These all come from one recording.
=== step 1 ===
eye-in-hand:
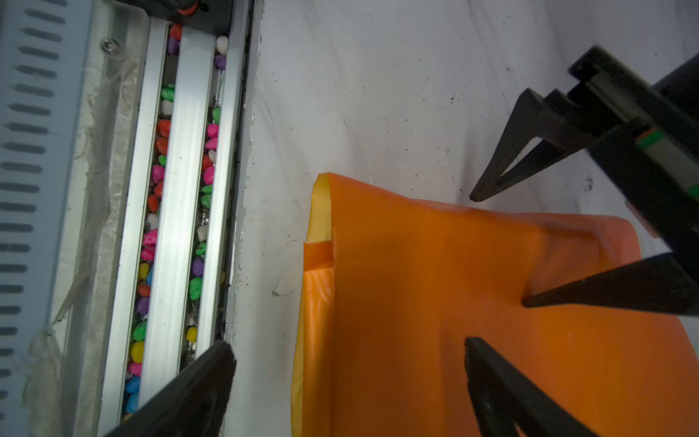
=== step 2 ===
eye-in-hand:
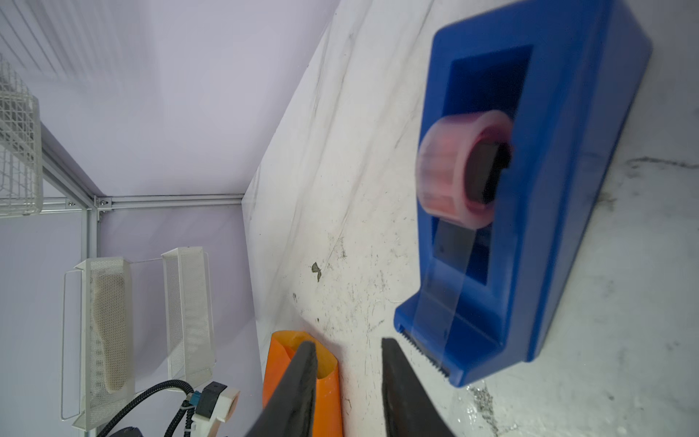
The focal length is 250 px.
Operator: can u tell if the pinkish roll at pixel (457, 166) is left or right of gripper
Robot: Easy: right.
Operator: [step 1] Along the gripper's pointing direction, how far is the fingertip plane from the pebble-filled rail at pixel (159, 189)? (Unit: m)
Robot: 0.093 m along the approach axis.
